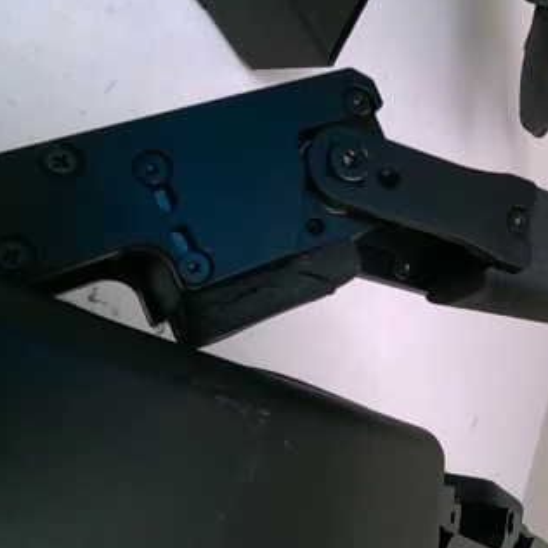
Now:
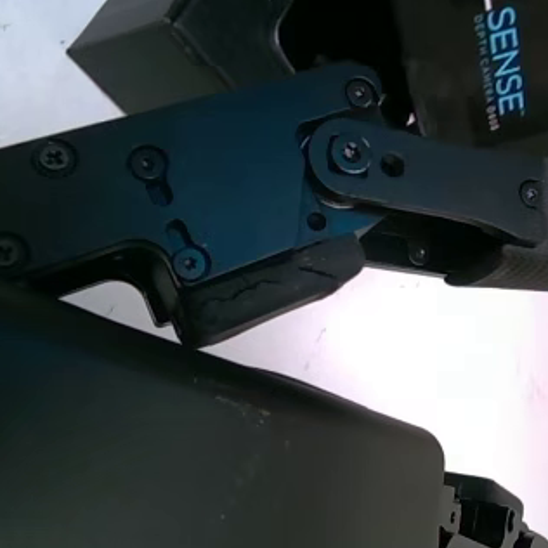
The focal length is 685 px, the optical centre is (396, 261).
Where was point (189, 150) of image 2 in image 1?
on the gripper
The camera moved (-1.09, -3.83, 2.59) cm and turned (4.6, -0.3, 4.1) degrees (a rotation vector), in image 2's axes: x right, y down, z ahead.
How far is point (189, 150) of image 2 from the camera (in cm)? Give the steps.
Match in image 1: it moves with the camera, so can't triangulate
Estimated depth ≈ 8.0 cm
